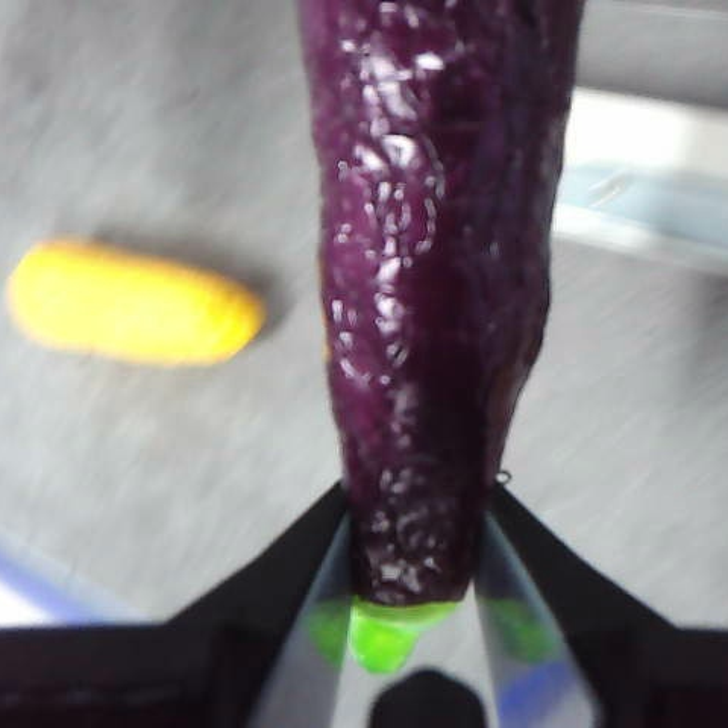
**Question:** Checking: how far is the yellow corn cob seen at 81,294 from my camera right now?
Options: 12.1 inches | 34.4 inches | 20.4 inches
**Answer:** 12.1 inches

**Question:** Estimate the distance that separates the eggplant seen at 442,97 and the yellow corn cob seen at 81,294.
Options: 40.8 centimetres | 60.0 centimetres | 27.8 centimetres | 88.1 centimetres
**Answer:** 27.8 centimetres

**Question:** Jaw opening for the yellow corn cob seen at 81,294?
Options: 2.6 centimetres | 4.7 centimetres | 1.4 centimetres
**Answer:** 4.7 centimetres

